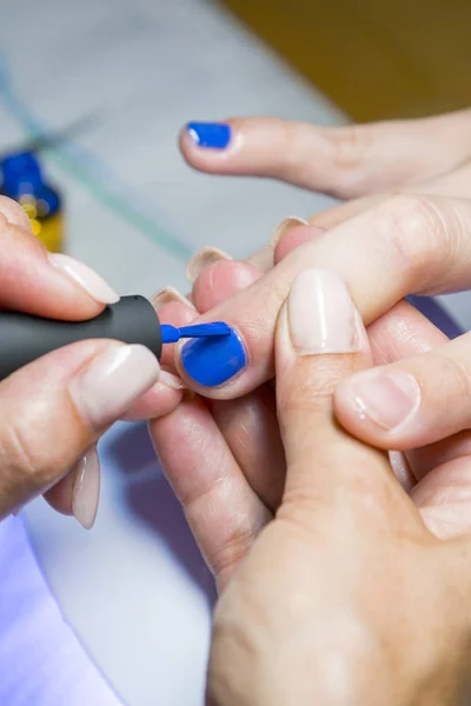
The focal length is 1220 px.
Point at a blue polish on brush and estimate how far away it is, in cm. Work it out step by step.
Position in the image: (193, 331)
Endpoints: (161, 334), (231, 328)
Apparent span = √((231 − 161)² + (334 − 328)²) = 70 px
Real span ≈ 1.4 cm
Depth = focal length × real span / apparent span = 1220 × 1.4 / 70 = 24.4 cm
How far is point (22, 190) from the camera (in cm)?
34.1
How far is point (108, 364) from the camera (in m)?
0.218
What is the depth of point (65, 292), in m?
0.224
